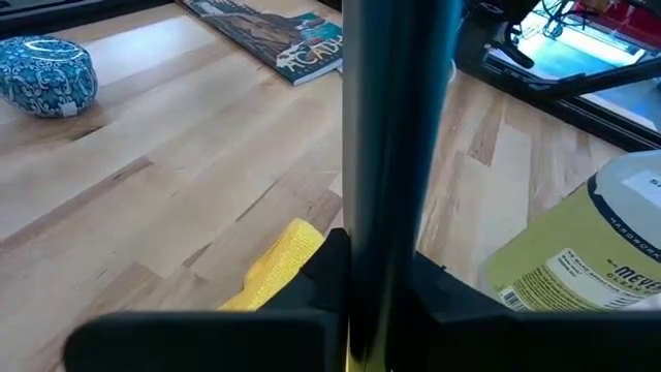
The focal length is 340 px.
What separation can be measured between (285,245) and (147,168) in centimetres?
13.5

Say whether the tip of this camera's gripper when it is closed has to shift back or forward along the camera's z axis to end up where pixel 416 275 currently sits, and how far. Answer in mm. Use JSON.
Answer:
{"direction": "back", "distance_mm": 37}

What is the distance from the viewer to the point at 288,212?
0.261m

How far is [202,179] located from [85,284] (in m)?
0.103

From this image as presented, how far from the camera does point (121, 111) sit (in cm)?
28.6

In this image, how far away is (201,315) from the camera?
1.44 inches

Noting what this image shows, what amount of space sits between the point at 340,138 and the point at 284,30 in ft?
0.696

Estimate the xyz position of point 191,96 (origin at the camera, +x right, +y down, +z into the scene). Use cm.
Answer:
(-13.8, -9.0, 32.3)

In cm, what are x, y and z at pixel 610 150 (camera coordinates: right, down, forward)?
(41.3, -5.9, 49.2)

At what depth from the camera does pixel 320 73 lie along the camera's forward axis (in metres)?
0.411

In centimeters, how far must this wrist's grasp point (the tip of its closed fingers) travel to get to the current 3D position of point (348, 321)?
3.2

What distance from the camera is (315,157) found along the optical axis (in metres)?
0.312

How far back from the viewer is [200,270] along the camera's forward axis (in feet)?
0.696

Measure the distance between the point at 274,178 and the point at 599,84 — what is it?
490mm

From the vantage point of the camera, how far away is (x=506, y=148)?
417 millimetres

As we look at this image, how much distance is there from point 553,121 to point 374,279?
563 mm

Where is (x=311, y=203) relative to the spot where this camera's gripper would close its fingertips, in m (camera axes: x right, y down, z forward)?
(-0.028, -0.008, 0.164)

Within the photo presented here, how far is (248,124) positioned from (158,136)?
0.259 ft

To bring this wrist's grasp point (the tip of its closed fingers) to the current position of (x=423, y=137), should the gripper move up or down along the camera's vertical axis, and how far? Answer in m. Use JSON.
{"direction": "up", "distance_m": 0.027}

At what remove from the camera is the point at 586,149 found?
47.4cm

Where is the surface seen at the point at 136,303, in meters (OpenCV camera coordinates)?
(-0.112, 0.065, 0.189)

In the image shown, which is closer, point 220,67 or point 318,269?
point 318,269

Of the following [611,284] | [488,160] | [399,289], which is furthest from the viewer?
[488,160]

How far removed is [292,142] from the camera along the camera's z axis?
0.318 meters

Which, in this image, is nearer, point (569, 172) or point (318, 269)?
point (318, 269)

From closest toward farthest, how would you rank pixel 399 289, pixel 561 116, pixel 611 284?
pixel 399 289 < pixel 611 284 < pixel 561 116
